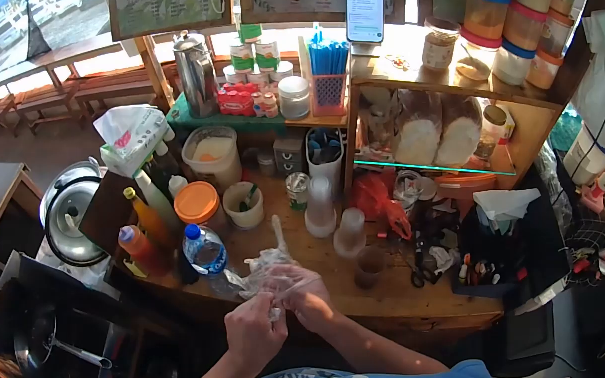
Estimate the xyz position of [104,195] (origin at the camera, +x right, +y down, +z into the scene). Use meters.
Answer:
(-0.541, 0.025, 0.717)

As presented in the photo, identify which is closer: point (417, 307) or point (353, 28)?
point (353, 28)

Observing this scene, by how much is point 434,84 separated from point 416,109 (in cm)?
8.7

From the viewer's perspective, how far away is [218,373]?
379mm

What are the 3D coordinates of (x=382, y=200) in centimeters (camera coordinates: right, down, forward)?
(21.4, 3.1, 80.9)

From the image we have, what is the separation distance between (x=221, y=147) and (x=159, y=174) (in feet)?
0.794

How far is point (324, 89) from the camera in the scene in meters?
0.835

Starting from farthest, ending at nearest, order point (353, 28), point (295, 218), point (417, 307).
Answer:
point (295, 218) > point (417, 307) > point (353, 28)

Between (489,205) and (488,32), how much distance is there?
41.9cm

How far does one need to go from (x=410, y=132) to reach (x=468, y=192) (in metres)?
0.291

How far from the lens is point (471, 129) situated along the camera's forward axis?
23.83 inches

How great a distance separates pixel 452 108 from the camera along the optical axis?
0.627 m

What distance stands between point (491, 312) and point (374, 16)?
812mm

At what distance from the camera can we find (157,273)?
2.798 ft

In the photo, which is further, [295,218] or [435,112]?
[295,218]

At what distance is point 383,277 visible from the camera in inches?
31.87

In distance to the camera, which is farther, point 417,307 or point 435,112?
point 417,307

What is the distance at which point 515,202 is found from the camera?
652mm

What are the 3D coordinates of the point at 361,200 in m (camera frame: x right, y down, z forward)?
(0.168, 0.032, 0.868)

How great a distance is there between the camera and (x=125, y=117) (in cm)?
67.1

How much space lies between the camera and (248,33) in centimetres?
77.0

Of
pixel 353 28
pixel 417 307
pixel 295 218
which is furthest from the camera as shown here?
pixel 295 218

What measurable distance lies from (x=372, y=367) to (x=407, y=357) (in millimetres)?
58
